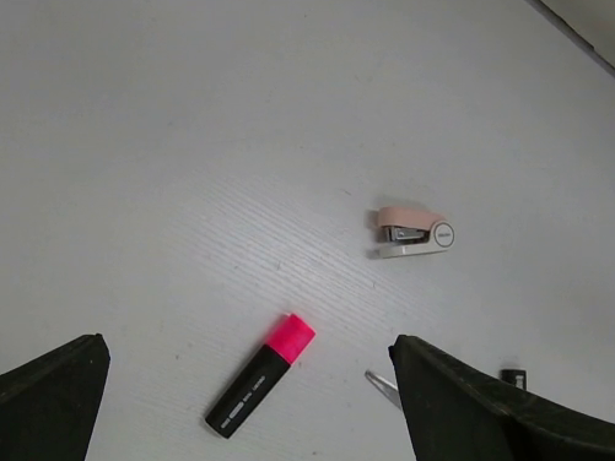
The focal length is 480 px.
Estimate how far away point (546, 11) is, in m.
0.49
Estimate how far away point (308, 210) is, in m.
0.39
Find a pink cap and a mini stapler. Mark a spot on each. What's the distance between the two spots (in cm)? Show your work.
Pink cap: at (293, 335), depth ≈ 36.7 cm
Mini stapler: at (414, 231), depth ≈ 39.9 cm
Gap in the image plane ≈ 13.2 cm
Depth gap = 39.9 - 36.7 = 3.2 cm
Total distance = √(gap in the image plane² + depth gap²) = √(13.2² + 3.2²) = 13.6 cm
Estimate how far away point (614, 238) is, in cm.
50.9
